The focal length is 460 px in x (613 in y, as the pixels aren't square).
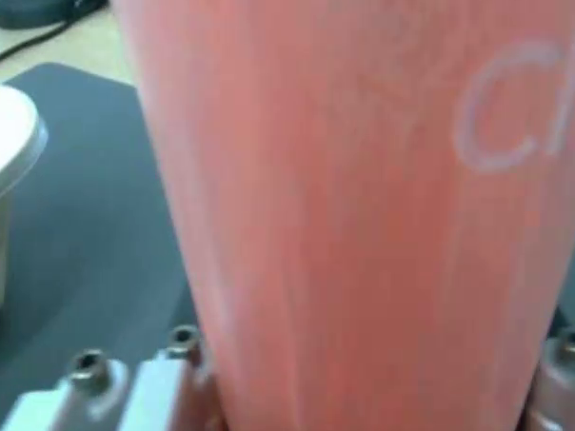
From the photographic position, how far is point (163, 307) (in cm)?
20.1

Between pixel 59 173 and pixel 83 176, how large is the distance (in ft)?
0.065

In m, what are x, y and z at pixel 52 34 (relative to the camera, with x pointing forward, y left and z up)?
(0.534, 0.259, 0.150)

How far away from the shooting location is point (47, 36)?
0.531 meters

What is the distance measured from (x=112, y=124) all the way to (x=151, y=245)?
128mm

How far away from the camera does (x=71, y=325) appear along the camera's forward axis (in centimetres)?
20.0

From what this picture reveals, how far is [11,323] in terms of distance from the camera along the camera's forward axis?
0.687 ft

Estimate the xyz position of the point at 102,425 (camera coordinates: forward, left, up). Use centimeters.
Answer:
(7.6, 3.0, -2.6)

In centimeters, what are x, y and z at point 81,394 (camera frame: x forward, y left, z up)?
(7.7, 3.4, -2.2)

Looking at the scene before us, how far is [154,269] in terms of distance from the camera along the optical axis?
0.217 metres

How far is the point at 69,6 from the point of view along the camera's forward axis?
0.559 metres

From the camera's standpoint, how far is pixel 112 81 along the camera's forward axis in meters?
0.388

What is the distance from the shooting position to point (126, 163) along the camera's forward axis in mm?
287

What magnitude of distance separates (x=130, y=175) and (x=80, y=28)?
0.331 metres

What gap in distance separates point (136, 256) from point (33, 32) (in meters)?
0.430

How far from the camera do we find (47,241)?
24.6 cm
